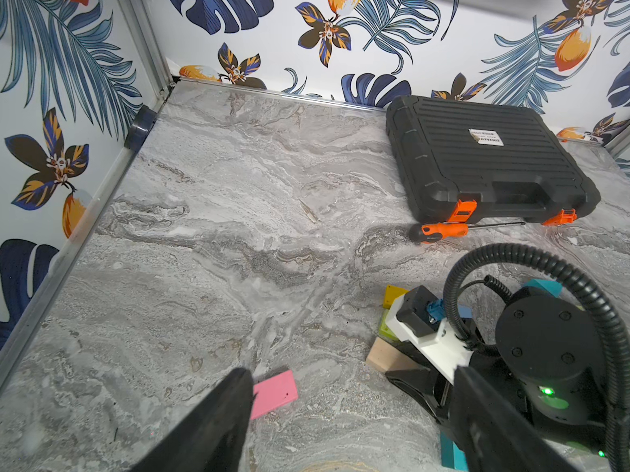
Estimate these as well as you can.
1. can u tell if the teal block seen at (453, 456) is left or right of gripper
right
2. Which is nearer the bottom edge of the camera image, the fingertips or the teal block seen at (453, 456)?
the teal block seen at (453, 456)
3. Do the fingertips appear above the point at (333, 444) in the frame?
yes
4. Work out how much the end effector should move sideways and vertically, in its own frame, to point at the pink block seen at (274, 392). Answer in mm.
88 left and 199 down
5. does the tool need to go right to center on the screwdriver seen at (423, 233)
yes
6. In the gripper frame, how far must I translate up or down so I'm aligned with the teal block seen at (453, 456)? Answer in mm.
250 down
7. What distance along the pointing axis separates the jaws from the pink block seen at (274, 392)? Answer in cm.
13.1
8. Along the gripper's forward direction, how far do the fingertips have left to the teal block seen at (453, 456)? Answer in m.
0.096
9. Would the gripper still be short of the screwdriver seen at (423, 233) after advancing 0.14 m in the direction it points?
yes
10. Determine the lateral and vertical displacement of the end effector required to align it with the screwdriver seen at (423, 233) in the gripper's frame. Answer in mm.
113 right and 117 down
